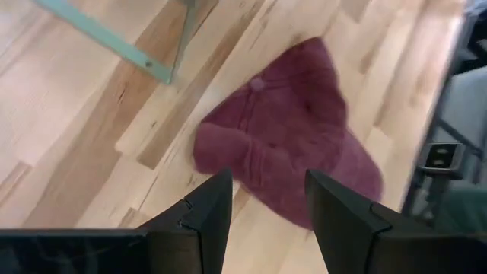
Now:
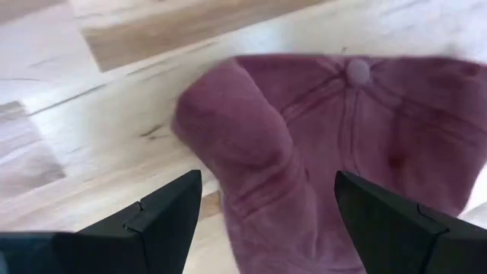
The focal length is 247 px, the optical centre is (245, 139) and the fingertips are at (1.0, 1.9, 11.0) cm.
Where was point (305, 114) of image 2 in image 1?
[250, 120]
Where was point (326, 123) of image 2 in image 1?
[263, 116]
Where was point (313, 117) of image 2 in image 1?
[255, 118]
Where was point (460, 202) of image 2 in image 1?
[343, 105]
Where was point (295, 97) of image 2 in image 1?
[240, 117]
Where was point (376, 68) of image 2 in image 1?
[263, 76]
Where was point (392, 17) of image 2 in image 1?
[254, 48]
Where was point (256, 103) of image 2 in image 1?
[223, 133]
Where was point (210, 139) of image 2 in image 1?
[216, 160]
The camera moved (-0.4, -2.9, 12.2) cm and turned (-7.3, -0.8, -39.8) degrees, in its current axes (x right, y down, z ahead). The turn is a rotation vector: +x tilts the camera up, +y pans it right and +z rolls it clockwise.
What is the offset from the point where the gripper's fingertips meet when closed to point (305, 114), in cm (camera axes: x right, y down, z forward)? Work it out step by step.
Match in image 1: (250, 120)
Lens distortion: small
With the camera's turn undone = (250, 120) rotated by (7.3, 0.8, 39.8) degrees = (275, 99)
Parallax in x = 275 - 305 = -30 px
Pixels from centre = 275 - 245 = 30 px
Depth = (focal length * move right - pixels from centre * move ahead) / parallax = (247 * (-0.4) - 30 * 12.2) / (-30) = (-98.8 - 366) / (-30) = -464.8 / (-30) = 15.5 cm
Right of the camera = (x - centre x) * depth / focal length = (305 - 245) * 15.5 / 247 = 3.8 cm
Down from the camera = (y - centre y) * depth / focal length = (114 - 139) * 15.5 / 247 = -1.6 cm
From the fingertips = (right, down, depth) - fingertips = (3.8, -1.6, 15.5) - (1.0, 1.9, 11.0) = (2.8, -3.5, 4.5) cm
Between the fingers? no
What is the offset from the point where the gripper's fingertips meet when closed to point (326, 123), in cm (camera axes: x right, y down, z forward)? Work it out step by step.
Match in image 1: (263, 116)
Lens distortion: small
With the camera's turn undone = (263, 116) rotated by (7.3, 0.8, 39.8) degrees = (288, 105)
Parallax in x = 288 - 326 = -38 px
Pixels from centre = 288 - 245 = 43 px
Depth = (focal length * move right - pixels from centre * move ahead) / parallax = (247 * (-0.4) - 43 * 12.2) / (-38) = (-98.8 - 524.6) / (-38) = -623.4 / (-38) = 16.4 cm
Right of the camera = (x - centre x) * depth / focal length = (326 - 245) * 16.4 / 247 = 5.4 cm
Down from the camera = (y - centre y) * depth / focal length = (123 - 139) * 16.4 / 247 = -1.1 cm
From the fingertips = (right, down, depth) - fingertips = (5.4, -1.1, 16.4) - (1.0, 1.9, 11.0) = (4.4, -3.0, 5.4) cm
Between the fingers? no
